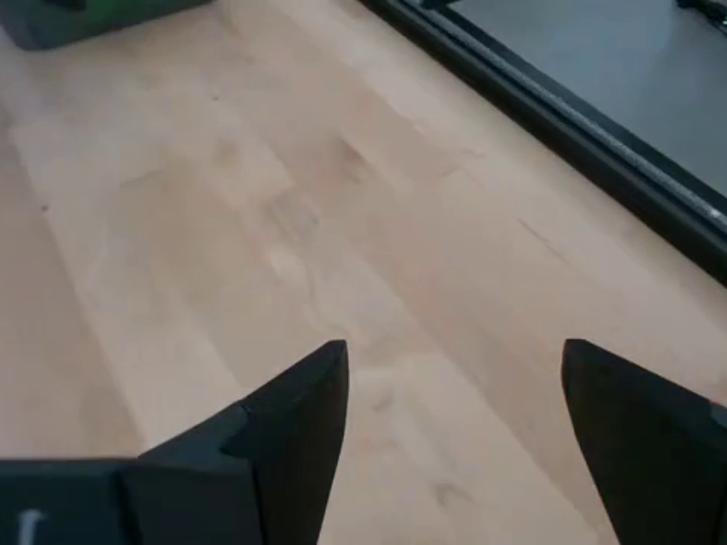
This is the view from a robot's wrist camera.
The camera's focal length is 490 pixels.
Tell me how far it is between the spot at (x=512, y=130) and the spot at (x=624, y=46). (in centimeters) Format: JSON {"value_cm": 184.6}
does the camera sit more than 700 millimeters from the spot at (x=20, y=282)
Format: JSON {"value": false}
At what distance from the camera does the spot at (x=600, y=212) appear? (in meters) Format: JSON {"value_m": 0.293}
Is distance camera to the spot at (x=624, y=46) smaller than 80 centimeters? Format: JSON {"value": false}
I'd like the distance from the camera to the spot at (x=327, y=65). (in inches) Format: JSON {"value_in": 15.3}
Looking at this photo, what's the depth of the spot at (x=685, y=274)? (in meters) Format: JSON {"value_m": 0.265}
